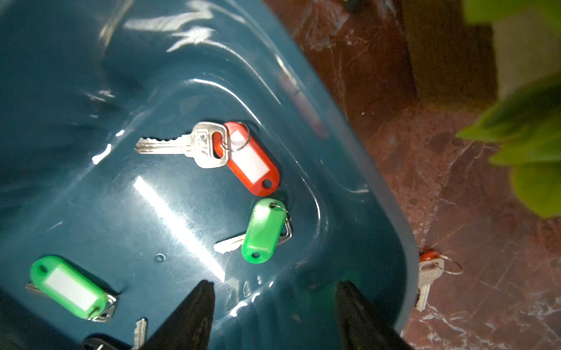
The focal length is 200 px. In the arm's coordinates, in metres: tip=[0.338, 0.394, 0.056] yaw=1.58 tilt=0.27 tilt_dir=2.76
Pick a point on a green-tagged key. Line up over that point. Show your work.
Green-tagged key: at (264, 230)
Going straight down, the gripper lands at: (270, 248)
Gap right in the picture ≈ -0.004 m
Gap up in the picture ≈ 0.012 m
Picture right, in the arm's axes = (cos(yaw), sin(yaw)) = (cos(1.58), sin(1.58)) = (-0.009, 1.000)
Picture up, in the arm's axes = (-sin(yaw), cos(yaw)) = (-1.000, -0.009)
Move = gap right × picture right + gap up × picture up = -0.004 × (-0.009, 1.000) + 0.012 × (-1.000, -0.009) = (-0.012, -0.004) m
New position = tip + move = (0.338, 0.394) + (-0.012, -0.004) = (0.326, 0.390) m
Distance to move = √((-0.012)² + (-0.004)²) = 0.013 m
Lined up already (within 0.02 m)? 0.013 < 0.02, so yes
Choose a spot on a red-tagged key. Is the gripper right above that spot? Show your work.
Red-tagged key: at (252, 157)
Going straight down, the gripper lands at: (270, 248)
Gap right in the picture ≈ -0.011 m
Gap up in the picture ≈ 0.055 m
Picture right, in the arm's axes = (cos(yaw), sin(yaw)) = (cos(1.58), sin(1.58)) = (-0.009, 1.000)
Picture up, in the arm's axes = (-sin(yaw), cos(yaw)) = (-1.000, -0.009)
Move = gap right × picture right + gap up × picture up = -0.011 × (-0.009, 1.000) + 0.055 × (-1.000, -0.009) = (-0.055, -0.011) m
New position = tip + move = (0.338, 0.394) + (-0.055, -0.011) = (0.283, 0.383) m
Distance to move = √((-0.055)² + (-0.011)²) = 0.056 m
Lined up (within 0.02 m)? 0.056 ≥ 0.02, so no
